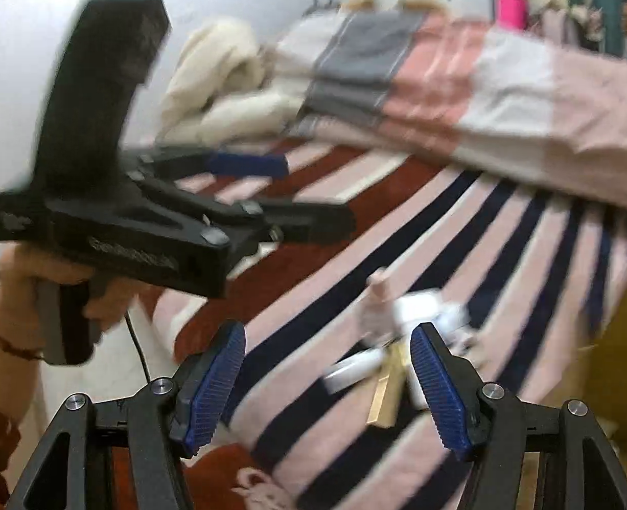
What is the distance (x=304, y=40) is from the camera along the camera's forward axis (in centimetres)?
65.5

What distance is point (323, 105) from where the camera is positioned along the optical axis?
64.0 cm

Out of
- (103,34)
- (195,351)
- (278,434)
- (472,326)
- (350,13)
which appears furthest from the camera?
(350,13)

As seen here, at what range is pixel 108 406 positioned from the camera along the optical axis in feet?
0.219

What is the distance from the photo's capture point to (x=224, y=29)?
65.1cm

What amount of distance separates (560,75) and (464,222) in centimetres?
36.0

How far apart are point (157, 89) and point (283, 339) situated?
2.138 meters

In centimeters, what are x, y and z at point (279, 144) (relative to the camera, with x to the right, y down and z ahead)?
(-7.9, -25.2, 68.8)

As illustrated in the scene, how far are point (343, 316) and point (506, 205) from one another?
32.9 centimetres

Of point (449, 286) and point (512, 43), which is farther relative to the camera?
point (512, 43)

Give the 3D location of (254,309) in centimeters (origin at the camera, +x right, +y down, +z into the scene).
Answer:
(-6.9, 6.4, 36.1)

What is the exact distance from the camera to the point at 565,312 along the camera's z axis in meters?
0.277

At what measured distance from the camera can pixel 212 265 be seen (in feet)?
0.310

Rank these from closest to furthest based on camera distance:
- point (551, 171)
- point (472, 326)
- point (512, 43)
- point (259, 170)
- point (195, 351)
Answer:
point (259, 170)
point (472, 326)
point (195, 351)
point (551, 171)
point (512, 43)

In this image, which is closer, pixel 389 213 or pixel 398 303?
pixel 398 303

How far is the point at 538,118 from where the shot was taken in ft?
1.248

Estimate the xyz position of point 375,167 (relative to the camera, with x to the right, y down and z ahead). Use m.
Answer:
(0.114, -0.162, 0.560)

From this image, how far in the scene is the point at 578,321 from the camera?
0.263 m

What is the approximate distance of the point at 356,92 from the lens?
58.8 cm

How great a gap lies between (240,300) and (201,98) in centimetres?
59.3

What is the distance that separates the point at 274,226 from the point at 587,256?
0.455m

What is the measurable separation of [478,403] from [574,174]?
1.640ft

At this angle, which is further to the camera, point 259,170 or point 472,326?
point 472,326
